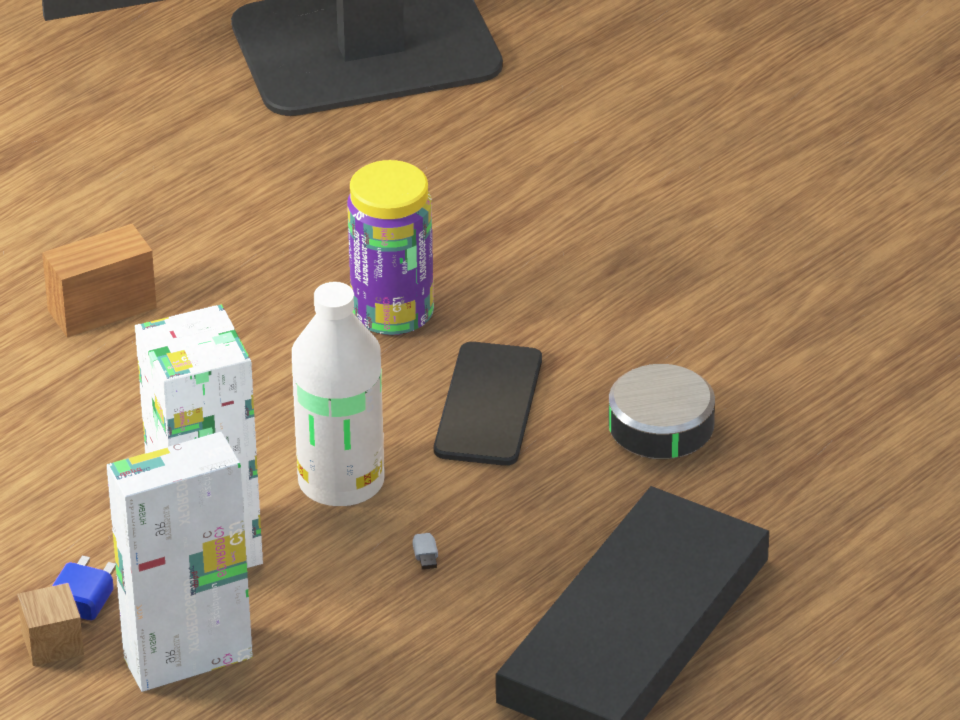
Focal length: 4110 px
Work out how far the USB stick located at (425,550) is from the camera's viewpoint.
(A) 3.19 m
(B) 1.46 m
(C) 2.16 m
(A)
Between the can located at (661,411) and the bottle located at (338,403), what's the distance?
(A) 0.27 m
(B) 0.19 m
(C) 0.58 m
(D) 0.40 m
(A)
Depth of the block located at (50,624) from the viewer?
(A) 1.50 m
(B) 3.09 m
(B)
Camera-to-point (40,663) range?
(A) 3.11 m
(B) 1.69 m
(A)
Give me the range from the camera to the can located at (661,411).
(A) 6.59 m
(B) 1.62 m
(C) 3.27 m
(C)
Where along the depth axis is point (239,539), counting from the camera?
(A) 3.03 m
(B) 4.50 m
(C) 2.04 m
(A)
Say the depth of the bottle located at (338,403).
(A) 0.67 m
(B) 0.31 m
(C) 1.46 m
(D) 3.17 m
(D)
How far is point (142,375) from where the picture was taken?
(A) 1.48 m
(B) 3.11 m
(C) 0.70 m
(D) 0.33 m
(B)
